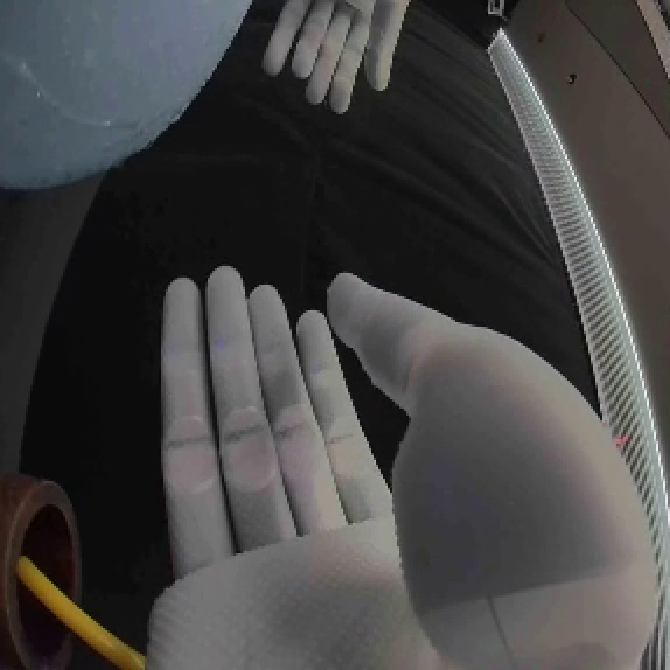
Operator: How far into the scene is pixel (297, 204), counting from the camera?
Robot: 0.777 m
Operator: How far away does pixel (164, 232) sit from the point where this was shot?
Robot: 0.630 m
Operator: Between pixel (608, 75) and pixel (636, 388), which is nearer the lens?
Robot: Pixel (636, 388)
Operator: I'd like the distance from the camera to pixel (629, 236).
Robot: 0.948 m
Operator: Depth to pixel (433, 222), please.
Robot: 0.962 m
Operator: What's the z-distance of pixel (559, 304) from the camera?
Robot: 1.097 m
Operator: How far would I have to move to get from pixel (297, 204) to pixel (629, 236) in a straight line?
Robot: 1.371 m
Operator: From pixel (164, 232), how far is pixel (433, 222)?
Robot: 0.764 m
